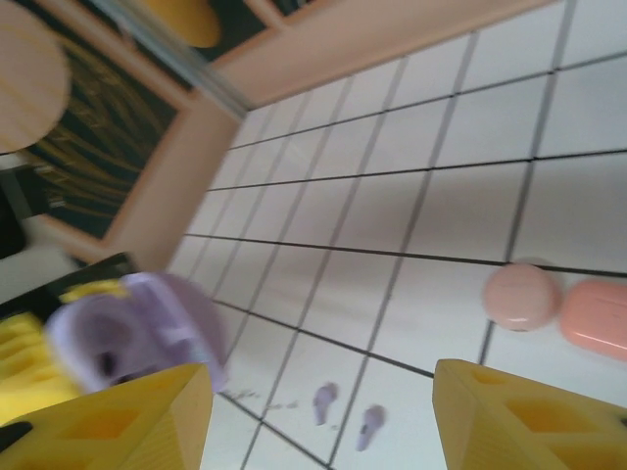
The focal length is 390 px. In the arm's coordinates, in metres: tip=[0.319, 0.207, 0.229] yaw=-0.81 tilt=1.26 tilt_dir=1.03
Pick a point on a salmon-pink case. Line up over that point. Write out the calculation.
Salmon-pink case: at (596, 315)
Where the gripper would land: below the image
Gap right in the image ≈ 0.055 m
Gap up in the image ≈ 0.080 m
Image right, in the arm's axes = (cos(yaw), sin(yaw)) = (cos(-0.81), sin(-0.81)) = (0.689, -0.724)
Image up, in the arm's axes = (-sin(yaw), cos(yaw)) = (0.724, 0.689)
Move = gap right × image right + gap up × image up = 0.055 × (0.689, -0.724) + 0.080 × (0.724, 0.689) = (0.096, 0.015) m
New position = tip + move = (0.319, 0.207) + (0.096, 0.015) = (0.415, 0.222) m
Length of the move = √(0.096² + 0.015²) = 0.097 m
Lined up to begin with (within 0.02 m)? 0.097 ≥ 0.02, so no
